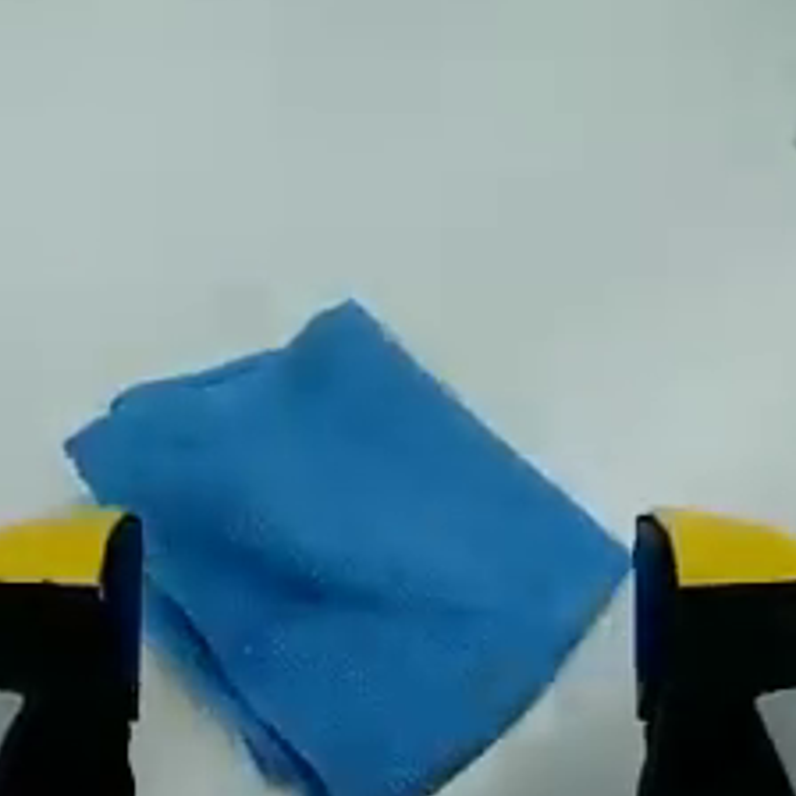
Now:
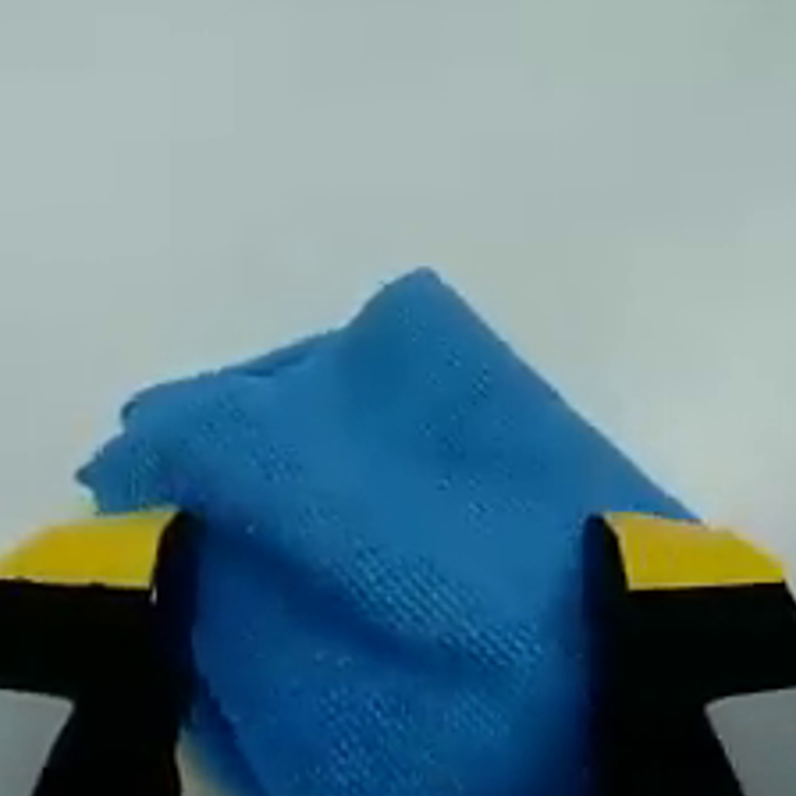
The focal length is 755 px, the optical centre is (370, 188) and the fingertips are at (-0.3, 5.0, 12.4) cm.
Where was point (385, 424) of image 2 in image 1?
[322, 432]
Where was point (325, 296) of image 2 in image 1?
[277, 315]
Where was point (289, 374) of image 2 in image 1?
[239, 384]
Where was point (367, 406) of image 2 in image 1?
[306, 416]
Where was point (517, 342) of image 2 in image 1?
[434, 368]
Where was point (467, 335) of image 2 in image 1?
[388, 360]
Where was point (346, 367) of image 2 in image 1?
[287, 382]
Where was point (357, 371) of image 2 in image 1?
[296, 385]
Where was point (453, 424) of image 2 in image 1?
[380, 434]
